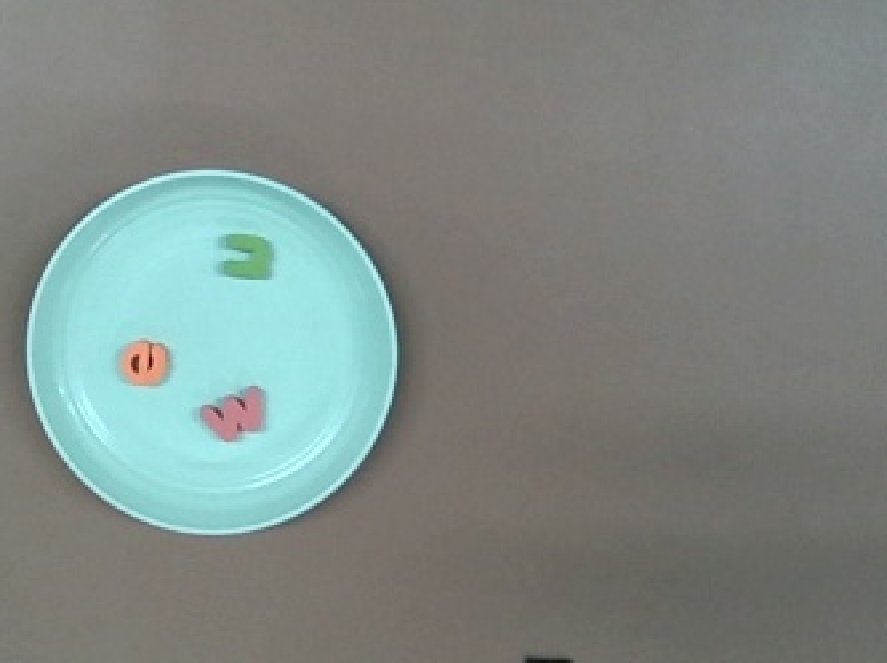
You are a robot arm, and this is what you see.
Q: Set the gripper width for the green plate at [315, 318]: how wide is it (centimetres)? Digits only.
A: 20.1
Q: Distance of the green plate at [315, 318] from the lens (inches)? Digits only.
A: 22.4
